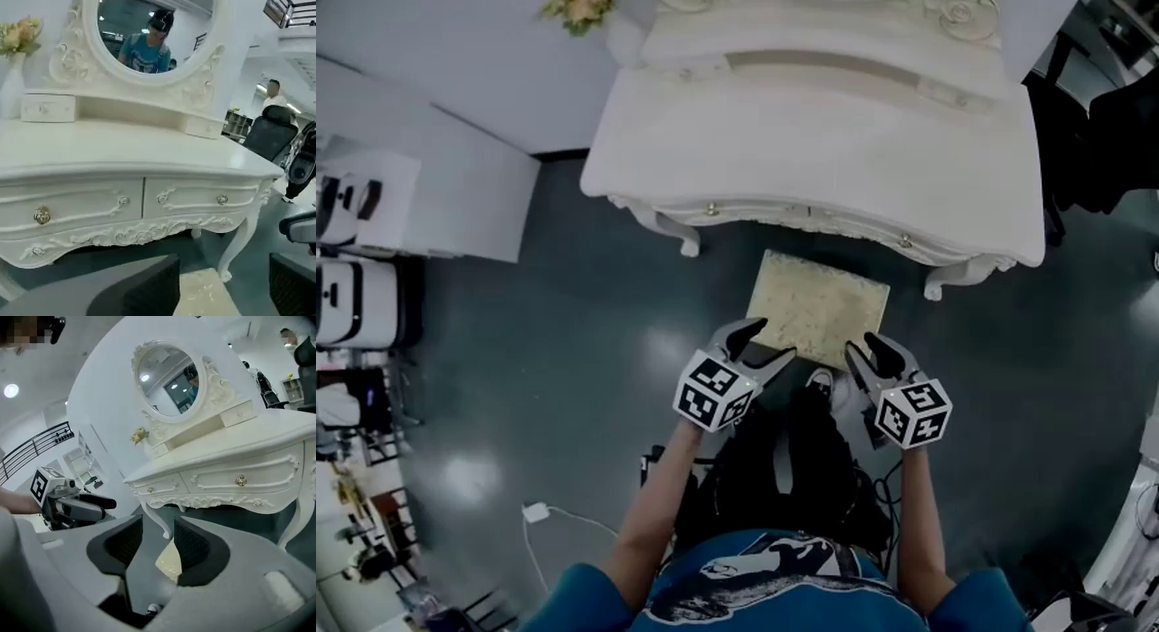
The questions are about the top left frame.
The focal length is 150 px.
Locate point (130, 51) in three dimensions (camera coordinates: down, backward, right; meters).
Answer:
(-0.394, -0.575, -0.127)

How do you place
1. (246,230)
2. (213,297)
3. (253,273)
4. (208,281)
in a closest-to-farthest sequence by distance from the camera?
(213,297), (208,281), (246,230), (253,273)

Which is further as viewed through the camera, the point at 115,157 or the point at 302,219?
the point at 115,157

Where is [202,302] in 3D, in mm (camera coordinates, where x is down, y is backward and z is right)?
(401, -315, 86)

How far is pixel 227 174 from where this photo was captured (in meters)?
0.346

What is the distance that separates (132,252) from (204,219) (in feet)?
2.333

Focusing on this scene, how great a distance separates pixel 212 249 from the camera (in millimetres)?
946

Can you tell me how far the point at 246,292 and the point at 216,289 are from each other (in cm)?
57.1

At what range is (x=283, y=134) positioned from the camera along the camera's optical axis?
0.985 meters

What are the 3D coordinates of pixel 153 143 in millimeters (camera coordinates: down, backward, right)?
(-39, -426, -13)

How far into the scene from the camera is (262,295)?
0.565m

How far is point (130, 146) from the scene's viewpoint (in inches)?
14.73

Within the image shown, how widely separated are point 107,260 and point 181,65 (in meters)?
1.069

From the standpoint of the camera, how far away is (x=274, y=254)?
0.186 ft

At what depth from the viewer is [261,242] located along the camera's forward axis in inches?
39.05

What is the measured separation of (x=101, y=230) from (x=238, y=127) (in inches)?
172.74

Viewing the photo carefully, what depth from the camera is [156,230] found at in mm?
389

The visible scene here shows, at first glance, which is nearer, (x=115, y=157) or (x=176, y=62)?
(x=115, y=157)

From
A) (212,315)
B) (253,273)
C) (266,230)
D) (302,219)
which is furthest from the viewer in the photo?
(266,230)

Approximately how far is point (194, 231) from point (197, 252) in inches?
6.03

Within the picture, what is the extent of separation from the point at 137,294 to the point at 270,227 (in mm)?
1740

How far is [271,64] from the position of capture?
2.715m
